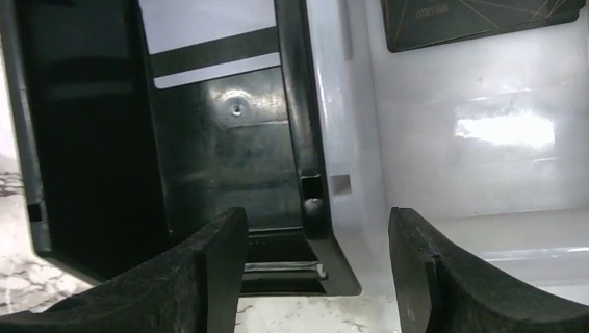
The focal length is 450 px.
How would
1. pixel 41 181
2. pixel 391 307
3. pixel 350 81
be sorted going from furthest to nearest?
pixel 391 307 > pixel 41 181 > pixel 350 81

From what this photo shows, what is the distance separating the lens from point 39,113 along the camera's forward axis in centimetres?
18.3

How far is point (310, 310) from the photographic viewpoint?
241mm

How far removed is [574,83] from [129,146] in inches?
8.36

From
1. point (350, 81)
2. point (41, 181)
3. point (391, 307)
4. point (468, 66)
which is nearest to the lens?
point (350, 81)

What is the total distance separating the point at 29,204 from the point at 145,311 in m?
0.137

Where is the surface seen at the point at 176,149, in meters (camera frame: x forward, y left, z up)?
(0.248, 0.062, 0.009)

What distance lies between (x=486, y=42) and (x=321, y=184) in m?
0.114

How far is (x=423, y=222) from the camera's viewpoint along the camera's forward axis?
0.400 feet

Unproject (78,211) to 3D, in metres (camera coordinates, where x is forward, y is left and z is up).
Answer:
(0.197, 0.089, -0.019)

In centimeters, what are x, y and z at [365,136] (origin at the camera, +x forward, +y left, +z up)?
(17.0, -2.7, 1.1)

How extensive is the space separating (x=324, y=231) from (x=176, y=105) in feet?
0.423

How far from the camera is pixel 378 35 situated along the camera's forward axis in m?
0.214

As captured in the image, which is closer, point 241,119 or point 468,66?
point 468,66

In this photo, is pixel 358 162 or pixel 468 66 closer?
pixel 358 162

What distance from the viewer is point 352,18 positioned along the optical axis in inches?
6.56

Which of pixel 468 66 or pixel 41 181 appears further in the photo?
pixel 468 66

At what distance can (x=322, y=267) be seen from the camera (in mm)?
185

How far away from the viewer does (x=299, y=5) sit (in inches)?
5.72

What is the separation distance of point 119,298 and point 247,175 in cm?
16.1

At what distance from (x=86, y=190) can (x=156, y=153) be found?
0.052m

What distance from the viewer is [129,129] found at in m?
0.230

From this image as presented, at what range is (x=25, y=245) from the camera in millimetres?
289
